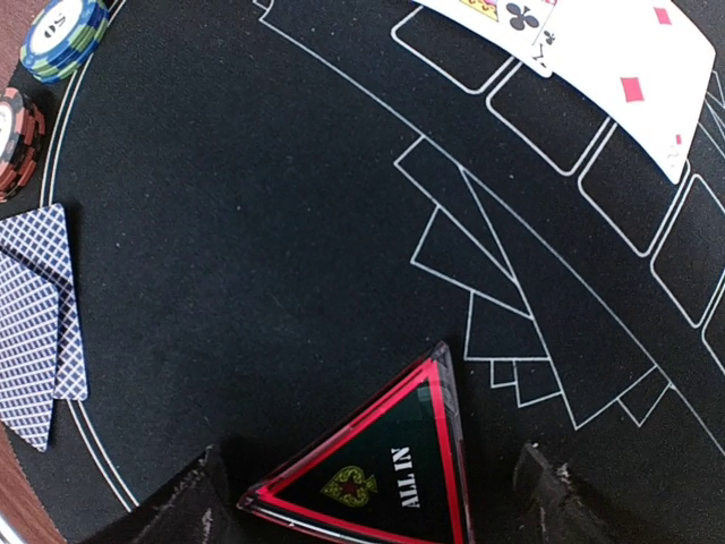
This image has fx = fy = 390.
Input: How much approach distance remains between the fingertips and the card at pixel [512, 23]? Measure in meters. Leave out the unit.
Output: 0.060
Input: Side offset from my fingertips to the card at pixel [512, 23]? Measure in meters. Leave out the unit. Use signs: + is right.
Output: 0.044
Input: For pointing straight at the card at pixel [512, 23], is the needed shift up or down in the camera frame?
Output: up
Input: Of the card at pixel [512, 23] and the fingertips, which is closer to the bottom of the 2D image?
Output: the fingertips
